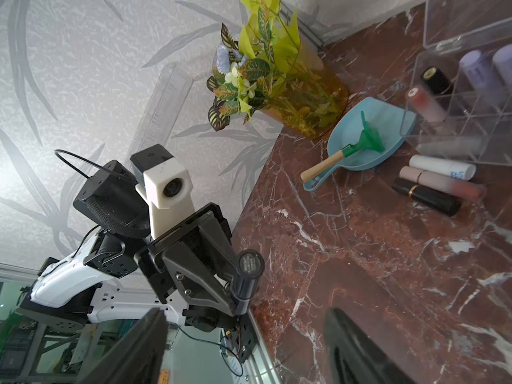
[request] Which arrow key, right or left, moves a cursor on this image from the held lipstick at x=247, y=276 toward the black lipstick at x=425, y=196?
[A] left [B] right
[reply] [B] right
[request] After rotating the image 180 degrees, does the held lipstick at x=247, y=276 appear to the left of the black lipstick at x=425, y=196?
[A] yes [B] no
[reply] [B] no
[request] Moving straight from the camera at a steady speed, which of the black lipstick at x=425, y=196 or the held lipstick at x=247, y=276 would be reached later?
[A] the held lipstick [B] the black lipstick
[reply] [B] the black lipstick
[request] Which direction should the black lipstick at x=425, y=196 be pushed, toward the camera or away from the camera, so it ends up the same distance from the lens as the held lipstick at x=247, y=276?
[A] toward the camera [B] away from the camera
[reply] [A] toward the camera
[request] A curtain is lowered over the photo from its top edge. Which of the held lipstick at x=247, y=276 or the black lipstick at x=425, y=196 gets covered first?
[A] the held lipstick [B] the black lipstick
[reply] [B] the black lipstick
